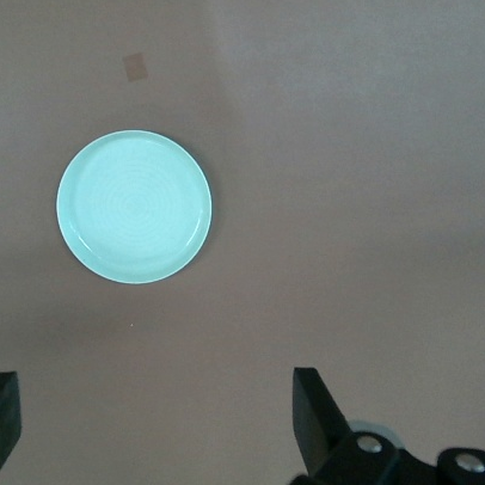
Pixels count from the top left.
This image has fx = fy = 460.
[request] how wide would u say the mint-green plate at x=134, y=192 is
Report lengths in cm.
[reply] 18.8
